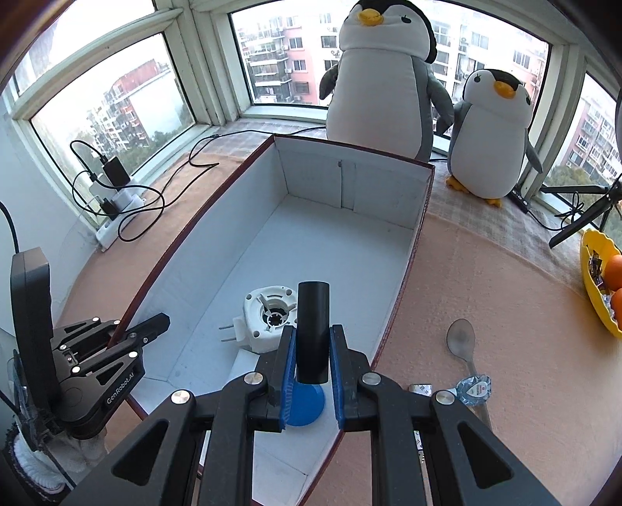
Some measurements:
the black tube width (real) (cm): 1.6
